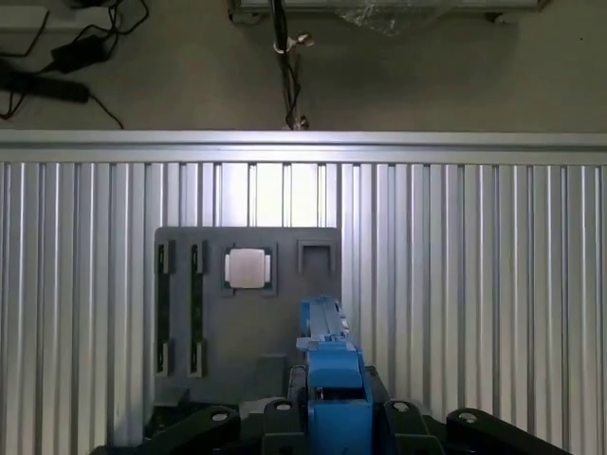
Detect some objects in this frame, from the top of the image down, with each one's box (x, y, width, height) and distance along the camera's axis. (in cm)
1. black power adapter: [49, 35, 61, 39]; 125.4 cm
2. black power strip: [0, 66, 90, 37]; 126.1 cm
3. gray plastic board: [154, 228, 186, 176]; 40.9 cm

